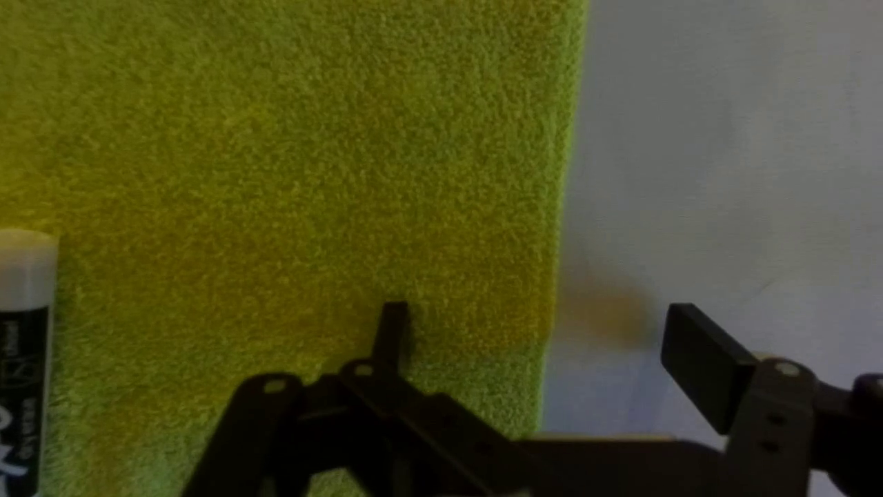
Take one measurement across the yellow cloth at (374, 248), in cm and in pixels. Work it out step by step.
True span ≈ 14.8 cm
Endpoints: (60, 248), (557, 248)
Span in the image = 557 - 60 = 497 px
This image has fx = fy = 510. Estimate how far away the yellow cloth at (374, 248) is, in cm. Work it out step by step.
Depth = focal length * true span / span in the image = 510 * 14.8 / 497 = 15.2 cm
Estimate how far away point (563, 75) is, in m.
0.14
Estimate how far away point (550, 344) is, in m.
0.16
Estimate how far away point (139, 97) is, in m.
0.14
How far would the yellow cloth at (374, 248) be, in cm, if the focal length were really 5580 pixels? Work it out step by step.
Depth = focal length * true span / span in the image = 5580 * 14.8 / 497 = 166.2 cm
